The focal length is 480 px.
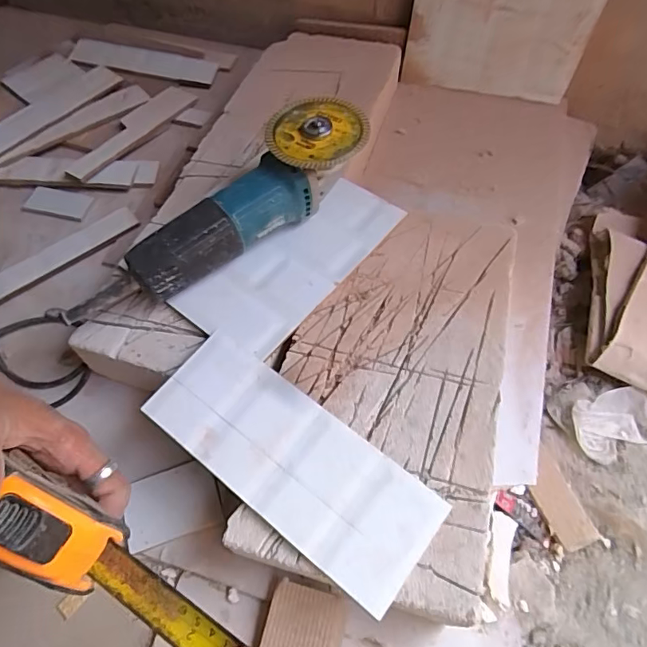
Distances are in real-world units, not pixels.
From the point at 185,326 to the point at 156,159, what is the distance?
1.137 ft

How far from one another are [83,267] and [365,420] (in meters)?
0.409

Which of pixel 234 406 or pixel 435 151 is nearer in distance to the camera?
pixel 234 406

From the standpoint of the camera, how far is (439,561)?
362mm

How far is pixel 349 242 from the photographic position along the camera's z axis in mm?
507

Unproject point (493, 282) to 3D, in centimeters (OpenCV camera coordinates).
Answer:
(17.2, -4.1, 49.8)

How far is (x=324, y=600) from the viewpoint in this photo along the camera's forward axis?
1.289 ft

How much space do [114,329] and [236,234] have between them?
0.153 metres

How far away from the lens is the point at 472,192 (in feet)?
2.180

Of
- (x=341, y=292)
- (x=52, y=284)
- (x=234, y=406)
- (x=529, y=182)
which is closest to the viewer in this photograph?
(x=234, y=406)

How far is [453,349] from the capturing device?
45.5 centimetres

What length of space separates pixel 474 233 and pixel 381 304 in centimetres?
14.2

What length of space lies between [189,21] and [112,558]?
890 millimetres

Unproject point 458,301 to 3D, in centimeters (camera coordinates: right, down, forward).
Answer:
(13.3, -2.1, 48.4)

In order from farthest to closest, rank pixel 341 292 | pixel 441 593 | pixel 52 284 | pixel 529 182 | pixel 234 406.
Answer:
pixel 529 182 → pixel 52 284 → pixel 341 292 → pixel 234 406 → pixel 441 593

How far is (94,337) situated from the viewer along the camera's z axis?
1.480 ft

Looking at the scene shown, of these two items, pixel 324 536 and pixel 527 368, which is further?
pixel 527 368

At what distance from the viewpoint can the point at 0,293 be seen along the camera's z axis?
547mm

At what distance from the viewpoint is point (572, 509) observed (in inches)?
22.74

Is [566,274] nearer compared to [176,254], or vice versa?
[176,254]

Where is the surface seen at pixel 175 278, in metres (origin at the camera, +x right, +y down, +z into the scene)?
(-0.138, -0.041, 0.433)

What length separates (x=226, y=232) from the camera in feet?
1.447

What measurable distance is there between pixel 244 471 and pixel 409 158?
0.520m
